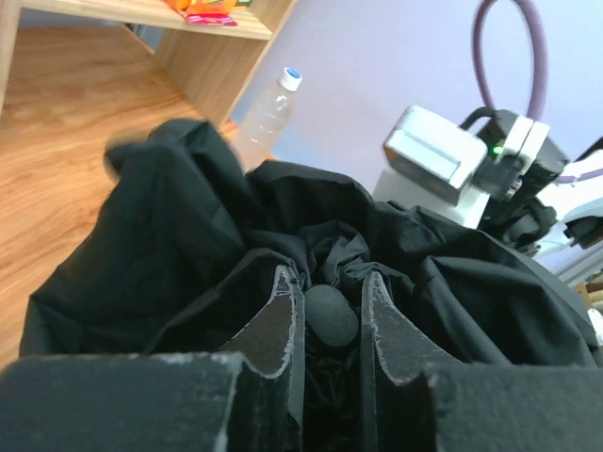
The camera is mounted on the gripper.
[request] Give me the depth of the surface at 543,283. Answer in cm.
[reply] 14.2
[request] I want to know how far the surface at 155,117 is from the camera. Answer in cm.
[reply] 72.2
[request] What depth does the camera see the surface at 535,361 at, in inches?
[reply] 5.3
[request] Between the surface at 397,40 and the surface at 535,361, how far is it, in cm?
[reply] 68.5
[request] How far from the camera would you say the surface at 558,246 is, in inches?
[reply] 18.9
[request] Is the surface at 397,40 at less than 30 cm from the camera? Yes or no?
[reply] no
